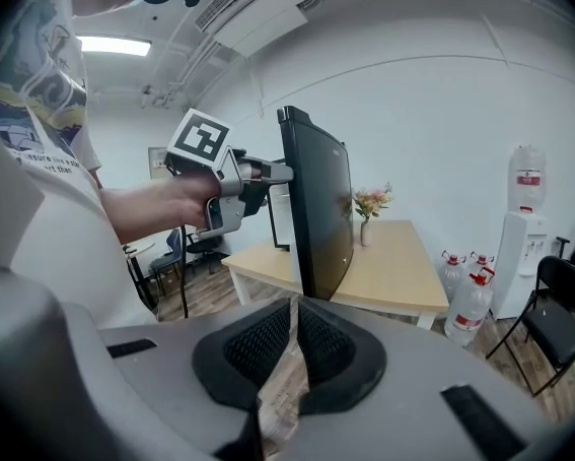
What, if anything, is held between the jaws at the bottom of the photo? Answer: The jaws seem to hold a thin, crinkled, pale brown item.
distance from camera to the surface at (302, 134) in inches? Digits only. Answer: 10.5
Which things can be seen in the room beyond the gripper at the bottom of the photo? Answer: There is a person with a handheld device, a black screen-like panel, wooden-topped tables, a vase of flowers, large clear bottles, a white water dispenser, chairs and a ceiling light.
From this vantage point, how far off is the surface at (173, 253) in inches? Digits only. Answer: 78.7
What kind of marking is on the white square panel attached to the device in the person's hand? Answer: A black-and-white blocky square marker
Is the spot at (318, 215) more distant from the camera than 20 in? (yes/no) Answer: No.
